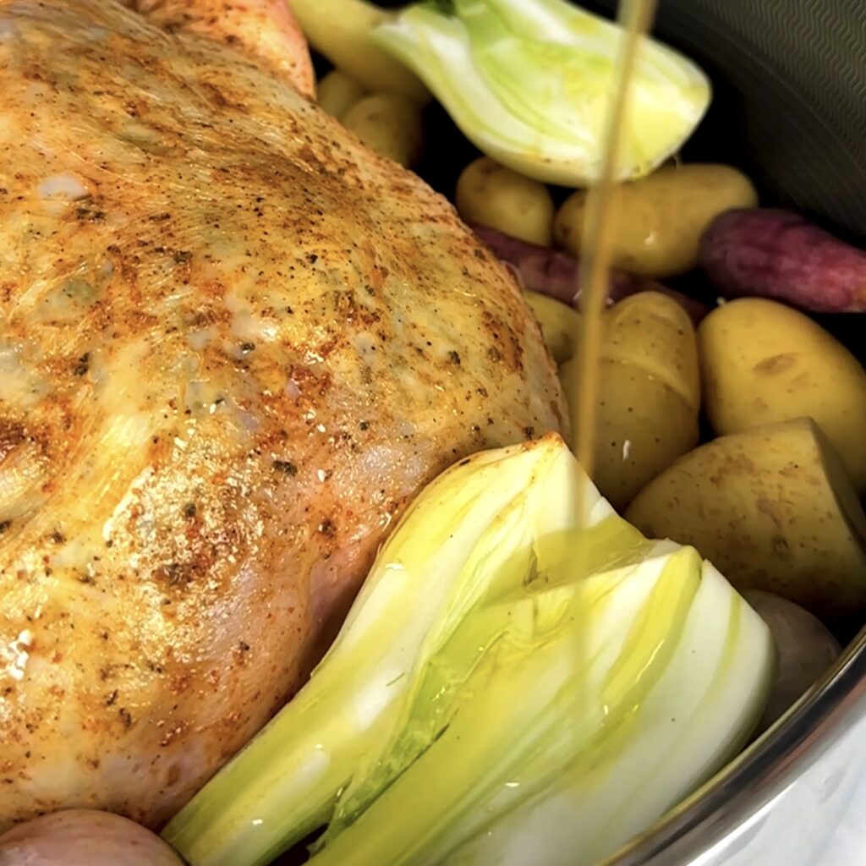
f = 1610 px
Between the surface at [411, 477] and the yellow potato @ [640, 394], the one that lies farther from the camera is the yellow potato @ [640, 394].
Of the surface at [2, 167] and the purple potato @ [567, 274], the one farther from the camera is the purple potato @ [567, 274].
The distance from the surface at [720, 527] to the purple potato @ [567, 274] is 10.7 cm.
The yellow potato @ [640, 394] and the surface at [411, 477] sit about 10.5 cm from each other.
